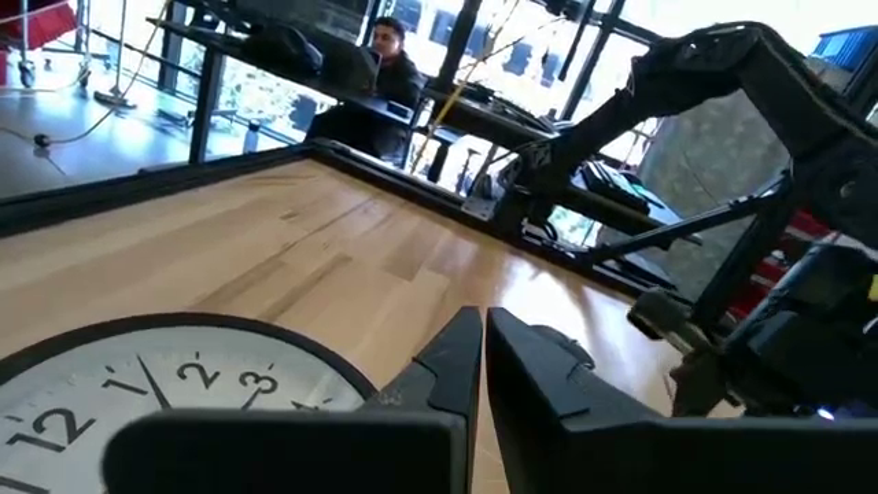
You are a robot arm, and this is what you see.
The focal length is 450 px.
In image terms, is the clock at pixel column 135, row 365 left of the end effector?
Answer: Yep.
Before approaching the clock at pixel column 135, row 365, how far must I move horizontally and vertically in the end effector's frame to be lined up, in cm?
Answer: Left 18.1 cm, down 8.8 cm.
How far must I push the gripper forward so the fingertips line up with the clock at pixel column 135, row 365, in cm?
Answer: 11.0 cm.
